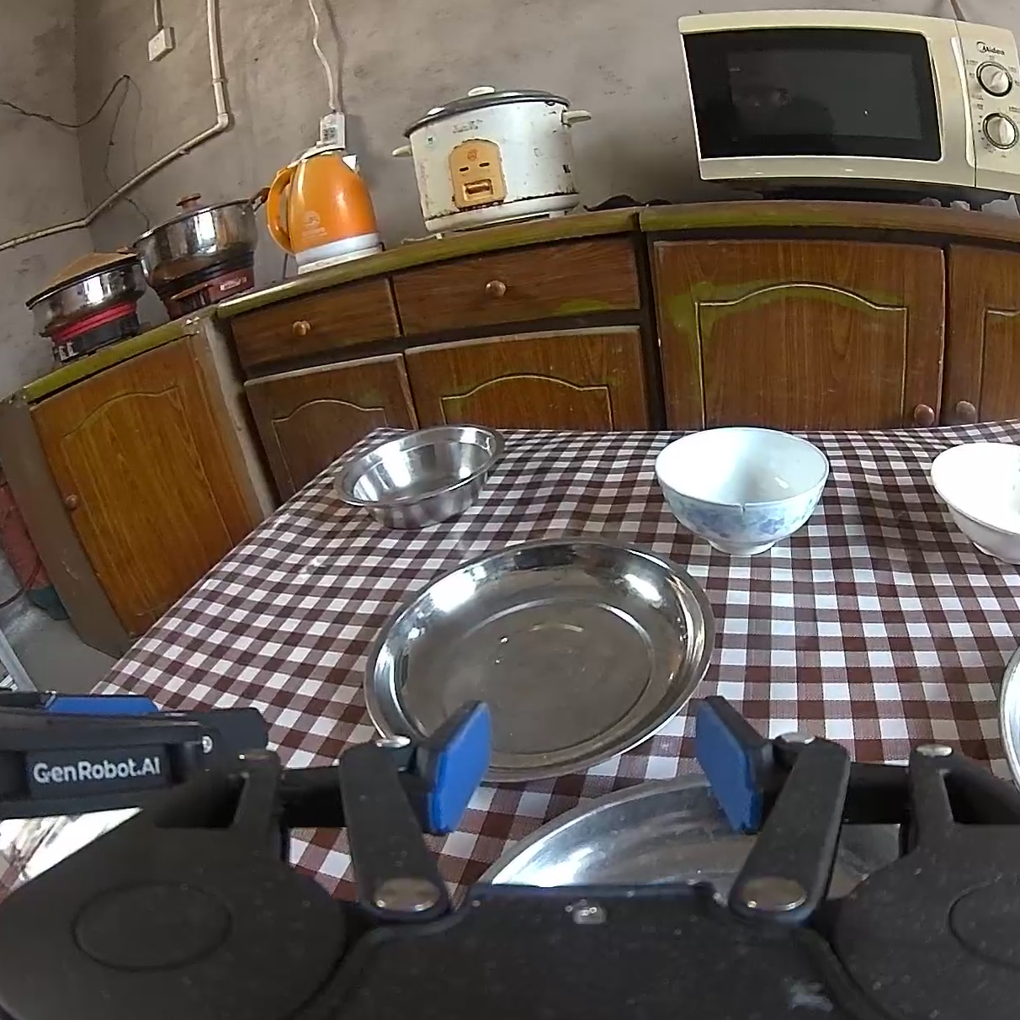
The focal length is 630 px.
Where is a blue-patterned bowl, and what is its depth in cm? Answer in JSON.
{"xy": [741, 486], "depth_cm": 49.6}
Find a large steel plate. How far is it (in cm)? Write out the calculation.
Pixel: (541, 654)
Opposite edges: (376, 725), (705, 596)
Size in pixels = √((705 − 376)² + (725 − 596)²) = 353 px
Physical size ≈ 20.6 cm
Depth = focal length × physical size ÷ size in pixels = 630 × 20.6 ÷ 353 = 36.8 cm
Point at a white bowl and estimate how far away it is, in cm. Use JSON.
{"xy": [1015, 498], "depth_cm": 44.3}
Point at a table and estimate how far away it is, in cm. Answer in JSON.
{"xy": [880, 645], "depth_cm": 35.6}
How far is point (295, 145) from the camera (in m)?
1.17
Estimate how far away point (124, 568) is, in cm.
100.3
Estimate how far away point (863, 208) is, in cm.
59.6
